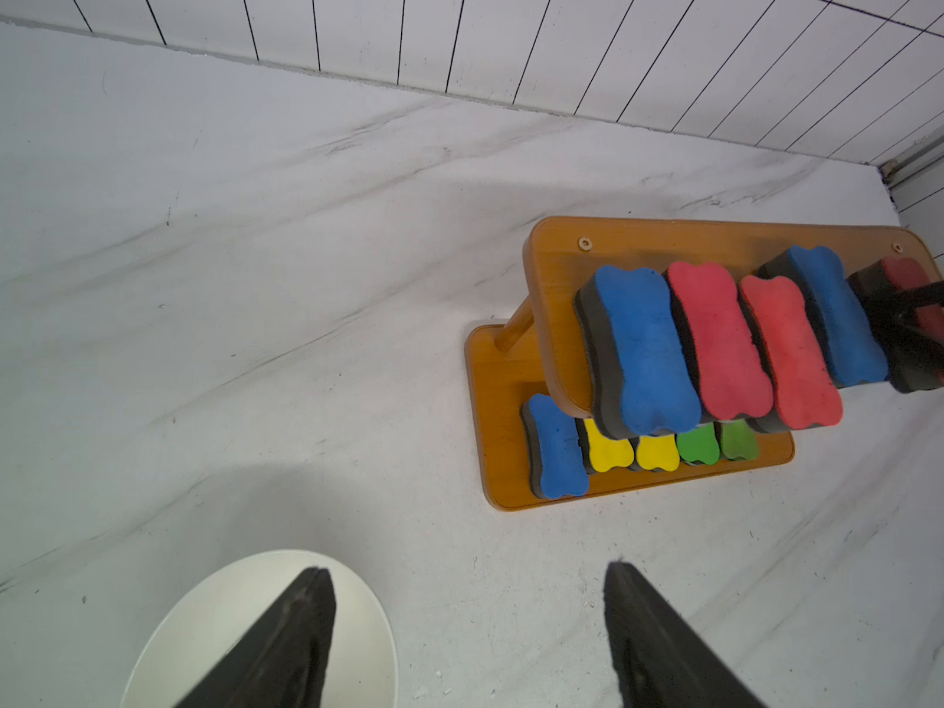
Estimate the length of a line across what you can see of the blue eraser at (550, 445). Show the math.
Real size: about 3.6 cm
Endpoints: (528, 449), (579, 442)
Apparent size = sqrt((579 - 528)^2 + (449 - 442)^2) = 51 px
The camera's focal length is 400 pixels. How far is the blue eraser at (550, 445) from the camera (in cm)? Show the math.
Depth = focal length * real size / apparent size = 400 * 3.6 / 51 = 28.2 cm
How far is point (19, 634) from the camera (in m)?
0.215
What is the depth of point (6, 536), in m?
0.225
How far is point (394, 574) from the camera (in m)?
0.263
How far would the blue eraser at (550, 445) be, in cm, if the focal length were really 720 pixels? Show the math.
Depth = focal length * real size / apparent size = 720 * 3.6 / 51 = 50.8 cm
